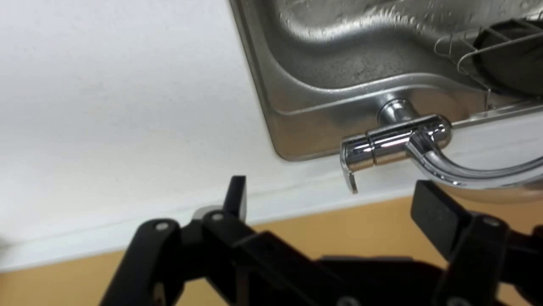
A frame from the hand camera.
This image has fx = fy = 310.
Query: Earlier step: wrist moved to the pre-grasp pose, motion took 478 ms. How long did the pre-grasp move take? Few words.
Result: 478 ms
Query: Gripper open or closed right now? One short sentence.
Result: The gripper is open.
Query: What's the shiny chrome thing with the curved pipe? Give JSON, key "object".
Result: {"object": "faucet"}
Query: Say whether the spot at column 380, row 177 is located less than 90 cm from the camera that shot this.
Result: yes
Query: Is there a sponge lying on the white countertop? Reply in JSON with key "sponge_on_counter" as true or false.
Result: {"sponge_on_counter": false}
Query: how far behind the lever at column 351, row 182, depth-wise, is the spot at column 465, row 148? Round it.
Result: about 7 cm
